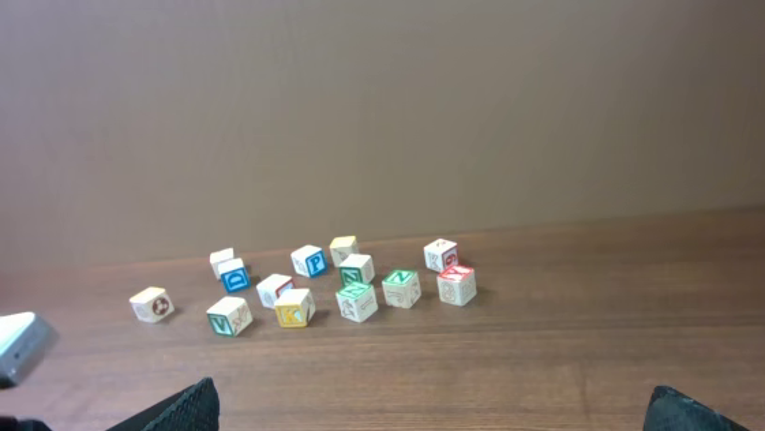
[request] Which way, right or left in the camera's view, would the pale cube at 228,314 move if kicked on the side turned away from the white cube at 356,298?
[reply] right
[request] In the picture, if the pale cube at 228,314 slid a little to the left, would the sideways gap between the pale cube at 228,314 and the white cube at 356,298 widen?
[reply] yes
